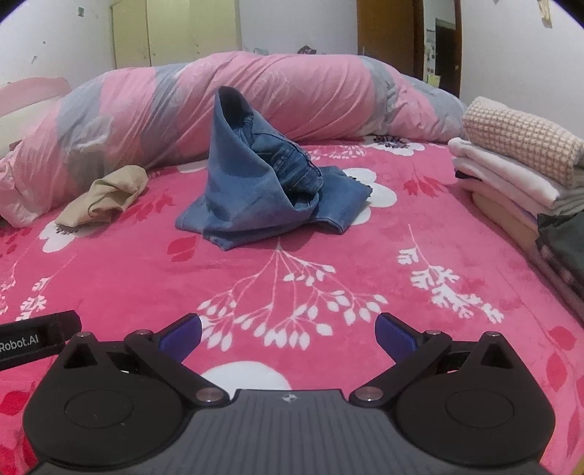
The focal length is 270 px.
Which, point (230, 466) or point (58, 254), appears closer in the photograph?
point (230, 466)

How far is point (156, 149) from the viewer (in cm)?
60.6

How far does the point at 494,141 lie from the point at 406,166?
0.925 feet

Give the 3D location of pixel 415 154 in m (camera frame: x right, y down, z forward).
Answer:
(0.368, -0.282, 0.702)

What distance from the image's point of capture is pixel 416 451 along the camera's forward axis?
0.037m

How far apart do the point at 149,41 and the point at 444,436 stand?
237.6cm

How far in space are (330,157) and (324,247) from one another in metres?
0.367

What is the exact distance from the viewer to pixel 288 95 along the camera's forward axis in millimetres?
601

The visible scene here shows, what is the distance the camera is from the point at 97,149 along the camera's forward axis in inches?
19.89

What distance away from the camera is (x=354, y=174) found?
1.907 ft

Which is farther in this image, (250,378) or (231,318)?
(231,318)

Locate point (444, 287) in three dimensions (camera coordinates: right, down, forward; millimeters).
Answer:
(189, 45, 294)

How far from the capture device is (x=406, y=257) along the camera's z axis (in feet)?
1.137

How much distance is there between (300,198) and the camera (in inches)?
17.14

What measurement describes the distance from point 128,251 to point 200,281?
0.170 metres

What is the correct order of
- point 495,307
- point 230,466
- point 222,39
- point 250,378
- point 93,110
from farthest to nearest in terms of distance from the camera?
point 222,39 → point 93,110 → point 495,307 → point 250,378 → point 230,466

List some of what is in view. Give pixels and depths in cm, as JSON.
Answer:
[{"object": "beige garment", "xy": [106, 199], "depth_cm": 45.3}]

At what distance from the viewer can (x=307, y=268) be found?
34.4 centimetres
